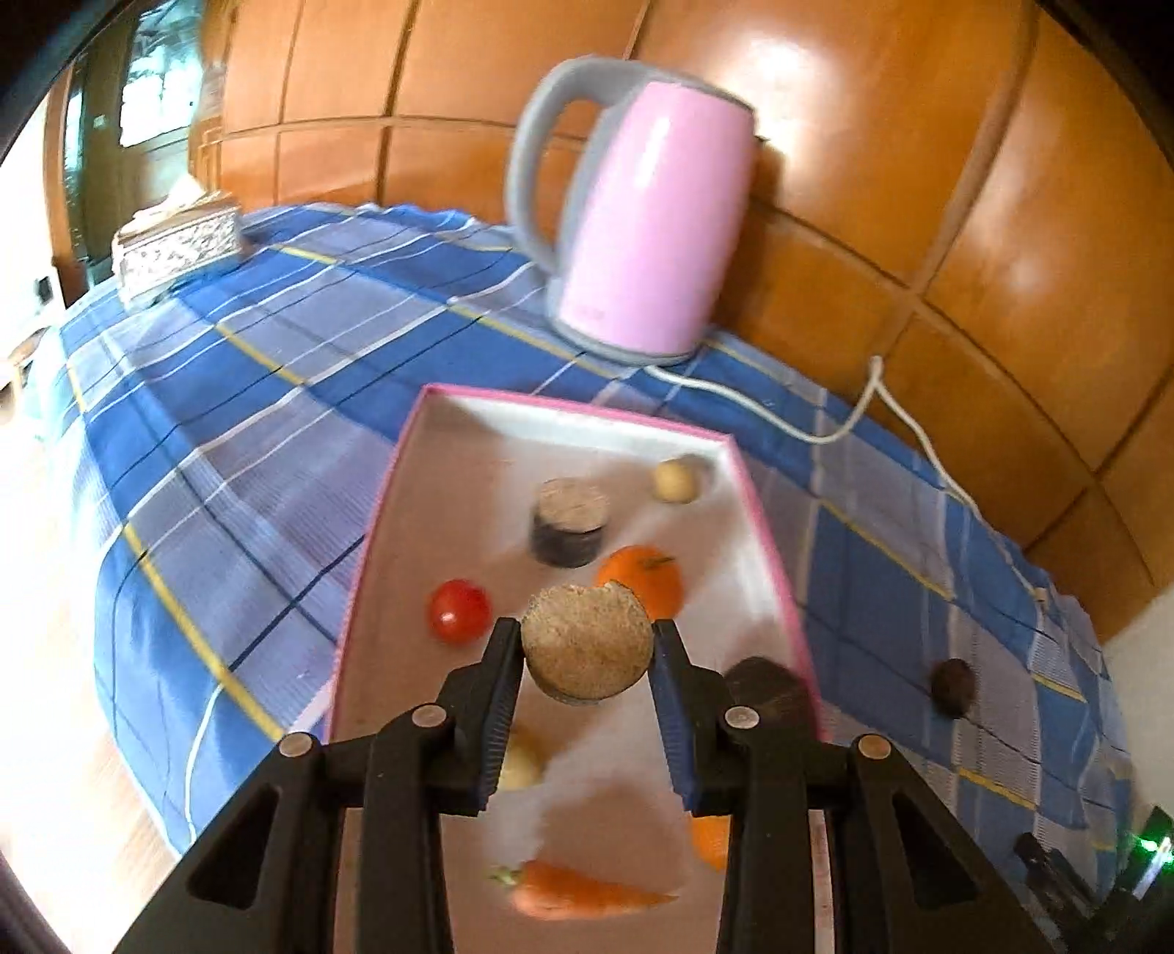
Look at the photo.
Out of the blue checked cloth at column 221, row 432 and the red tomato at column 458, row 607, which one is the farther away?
blue checked cloth
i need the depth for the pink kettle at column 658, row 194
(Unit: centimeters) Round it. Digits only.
25
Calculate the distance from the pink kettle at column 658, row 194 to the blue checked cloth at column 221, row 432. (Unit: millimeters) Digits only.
323
